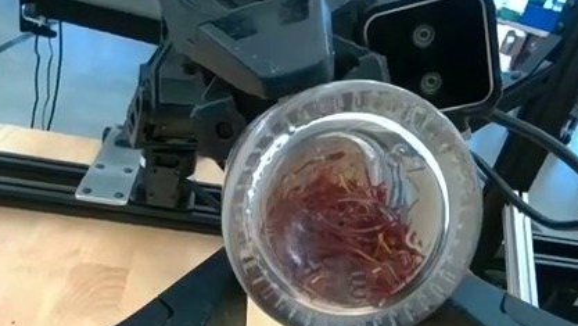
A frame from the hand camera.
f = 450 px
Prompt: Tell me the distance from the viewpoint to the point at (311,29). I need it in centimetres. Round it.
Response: 9 centimetres from the camera.

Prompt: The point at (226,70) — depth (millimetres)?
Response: Close to 93 millimetres.

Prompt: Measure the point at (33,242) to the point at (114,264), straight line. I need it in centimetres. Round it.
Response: About 7 centimetres.

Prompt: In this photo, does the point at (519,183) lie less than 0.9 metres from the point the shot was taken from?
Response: Yes

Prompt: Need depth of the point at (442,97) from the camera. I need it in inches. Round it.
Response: Estimated at 7 inches.

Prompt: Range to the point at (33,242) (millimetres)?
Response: Its depth is about 383 millimetres.

